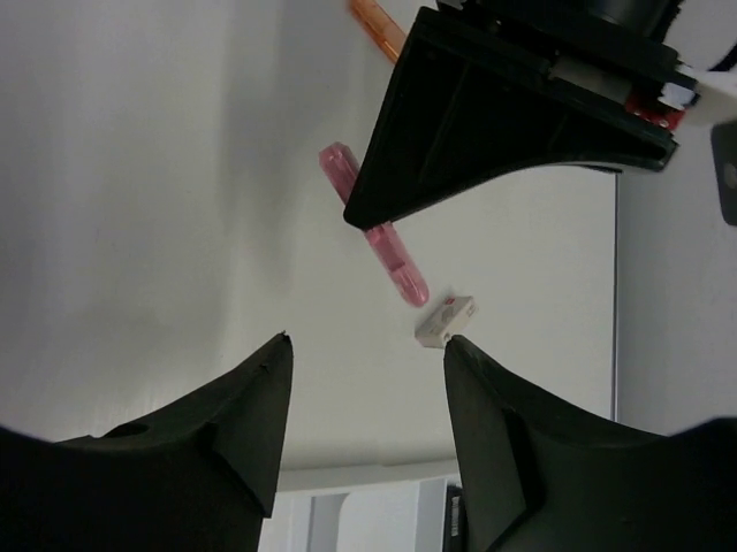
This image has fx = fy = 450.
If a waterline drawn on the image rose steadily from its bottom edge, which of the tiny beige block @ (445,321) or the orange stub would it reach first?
The tiny beige block
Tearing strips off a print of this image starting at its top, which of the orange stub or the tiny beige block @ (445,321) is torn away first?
The orange stub
